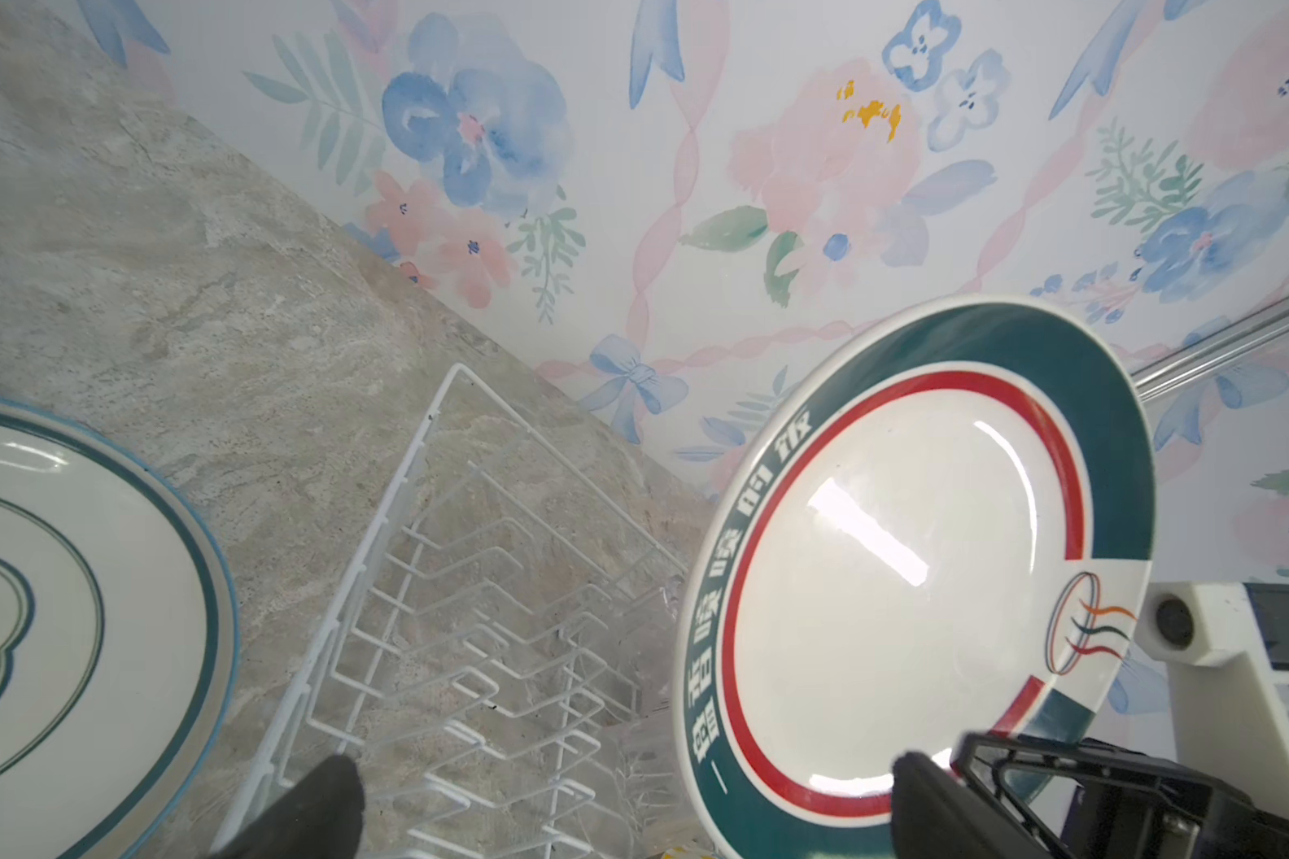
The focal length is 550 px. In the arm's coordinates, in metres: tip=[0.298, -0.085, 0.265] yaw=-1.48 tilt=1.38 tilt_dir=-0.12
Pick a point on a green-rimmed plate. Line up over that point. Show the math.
Green-rimmed plate: pixel (898, 592)
Where the gripper would land: below the image
Error right in the image ≈ 0.119 m
Error up in the image ≈ 0.085 m
Image right, in the arm's axes = (cos(yaw), sin(yaw)) = (cos(-1.48), sin(-1.48)) = (0.091, -0.996)
Image up, in the arm's axes = (-sin(yaw), cos(yaw)) = (0.996, 0.091)
Move = error right * image right + error up * image up = 0.119 * (0.091, -0.996) + 0.085 * (0.996, 0.091) = (0.095, -0.111) m
Target = tip + move = (0.298, -0.085) + (0.095, -0.111) = (0.393, -0.196) m
Length of the move = sqrt(0.095^2 + (-0.111)^2) = 0.146 m
Lined up to begin with (within 0.02 m)? 0.146 >= 0.02, so no
